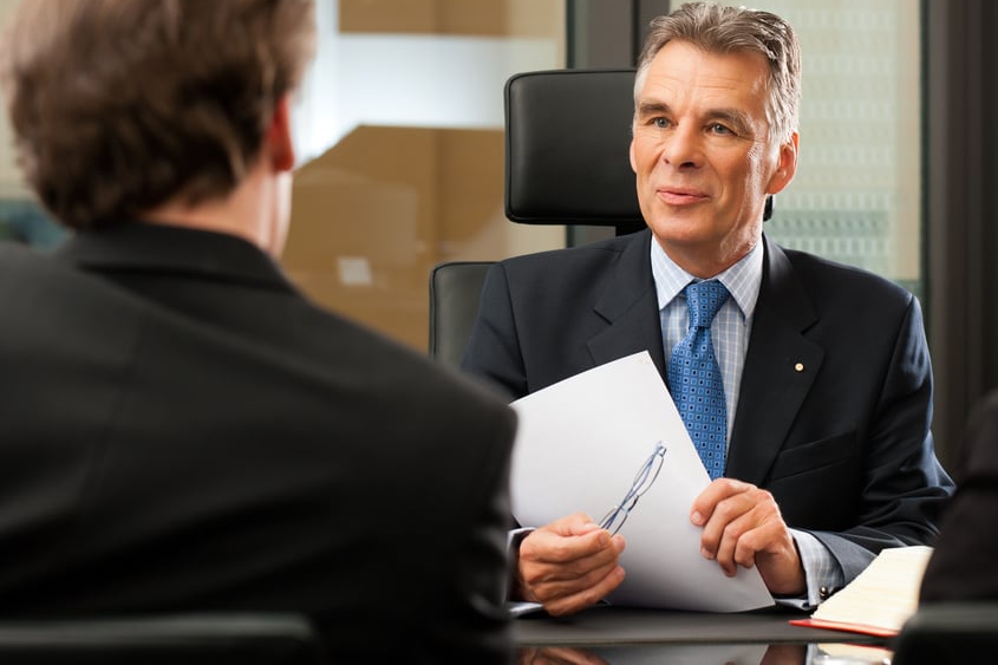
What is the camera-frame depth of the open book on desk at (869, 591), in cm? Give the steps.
Edge pixels: (791, 622), (931, 549)
True size parallel to the image plane ≈ 14.2 cm
Size in pixels = √((931 − 791)² + (622 − 549)²) = 158 px
Focal length ≈ 3310 px
Depth = focal length × true size ÷ size in pixels = 3310 × 14.2 ÷ 158 = 297.5 cm
